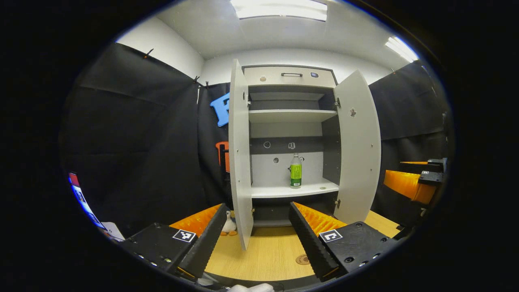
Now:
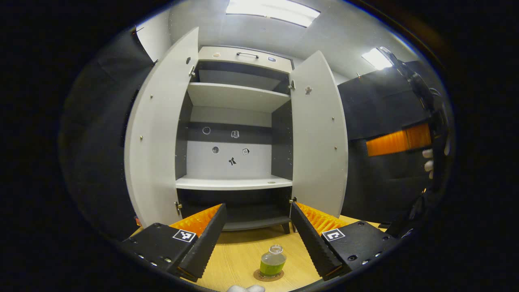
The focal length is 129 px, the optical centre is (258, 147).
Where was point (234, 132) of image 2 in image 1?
[291, 144]
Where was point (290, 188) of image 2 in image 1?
[336, 192]
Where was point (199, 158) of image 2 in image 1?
[263, 169]
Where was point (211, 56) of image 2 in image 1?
[258, 80]
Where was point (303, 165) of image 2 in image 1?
[347, 176]
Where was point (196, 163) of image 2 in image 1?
[260, 173]
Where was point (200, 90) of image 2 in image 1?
[257, 115]
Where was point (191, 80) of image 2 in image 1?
[249, 109]
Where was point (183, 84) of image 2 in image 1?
[244, 114]
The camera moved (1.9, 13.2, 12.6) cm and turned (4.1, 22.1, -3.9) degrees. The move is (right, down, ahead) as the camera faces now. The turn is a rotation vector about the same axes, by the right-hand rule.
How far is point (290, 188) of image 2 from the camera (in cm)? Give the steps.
Same point in image 1: (336, 192)
Lens distortion: too large to triangulate
Depth: about 50.5 cm
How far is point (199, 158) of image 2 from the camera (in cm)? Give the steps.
Same point in image 1: (263, 169)
Lens distortion: too large to triangulate
Depth: about 60.2 cm
